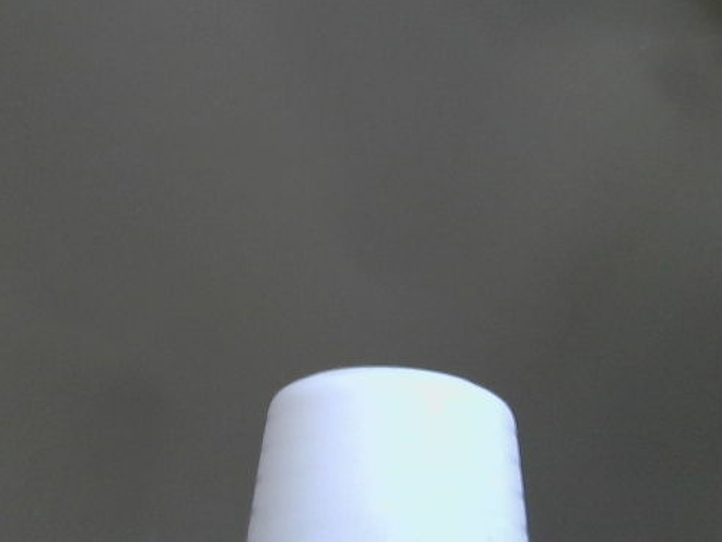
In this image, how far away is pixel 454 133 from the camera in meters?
0.293

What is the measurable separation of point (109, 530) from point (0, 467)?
0.167 feet

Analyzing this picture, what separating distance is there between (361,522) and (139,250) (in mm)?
199

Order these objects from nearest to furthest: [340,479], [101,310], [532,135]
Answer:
[340,479], [101,310], [532,135]

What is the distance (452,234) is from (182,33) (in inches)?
5.44

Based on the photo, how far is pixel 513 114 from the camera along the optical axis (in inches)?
11.67

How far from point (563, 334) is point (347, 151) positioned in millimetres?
123

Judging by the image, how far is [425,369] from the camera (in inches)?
11.61

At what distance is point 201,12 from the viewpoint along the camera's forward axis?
0.275m

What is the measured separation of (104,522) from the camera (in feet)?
0.909

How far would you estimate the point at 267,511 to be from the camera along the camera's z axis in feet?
0.383

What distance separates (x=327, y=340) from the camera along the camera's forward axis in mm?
289

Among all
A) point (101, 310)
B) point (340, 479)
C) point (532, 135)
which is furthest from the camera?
point (532, 135)

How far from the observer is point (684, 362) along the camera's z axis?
312 millimetres

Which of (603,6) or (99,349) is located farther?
(603,6)

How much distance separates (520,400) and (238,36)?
19.5 centimetres

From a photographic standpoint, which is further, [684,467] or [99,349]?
[684,467]

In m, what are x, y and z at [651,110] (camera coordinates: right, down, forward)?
(0.126, -0.070, 0.305)

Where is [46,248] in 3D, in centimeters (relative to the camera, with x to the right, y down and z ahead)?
(-12.6, -0.9, 27.0)

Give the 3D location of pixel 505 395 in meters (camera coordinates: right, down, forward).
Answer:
(0.063, 0.054, 0.301)

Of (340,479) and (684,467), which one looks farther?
(684,467)

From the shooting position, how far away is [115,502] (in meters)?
0.277

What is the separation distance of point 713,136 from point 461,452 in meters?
0.257
